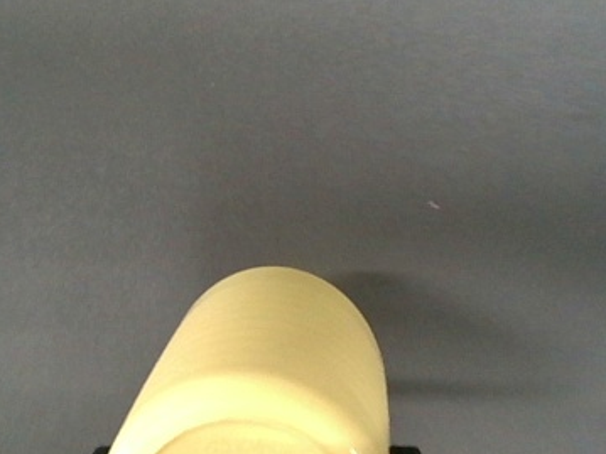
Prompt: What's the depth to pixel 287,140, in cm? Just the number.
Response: 24.2

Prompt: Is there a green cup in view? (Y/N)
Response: N

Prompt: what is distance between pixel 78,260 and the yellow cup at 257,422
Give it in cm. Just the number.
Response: 15.5

